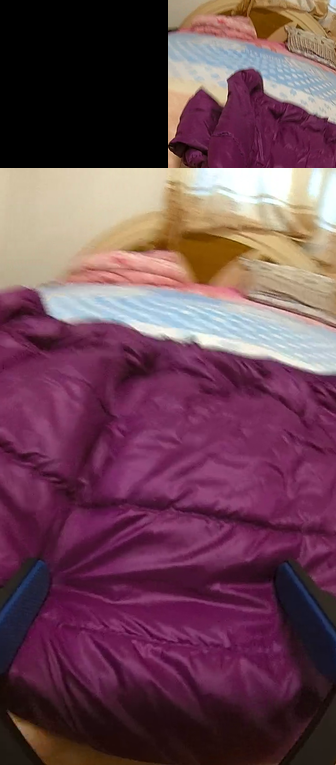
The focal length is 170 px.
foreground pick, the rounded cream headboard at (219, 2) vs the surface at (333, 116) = the surface at (333, 116)
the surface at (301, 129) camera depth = 30 cm
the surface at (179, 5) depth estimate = 186 cm
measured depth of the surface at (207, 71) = 57 cm
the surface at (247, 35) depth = 148 cm
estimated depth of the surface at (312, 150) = 26 cm
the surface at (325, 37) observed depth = 177 cm
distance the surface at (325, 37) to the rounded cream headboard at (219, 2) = 128 cm
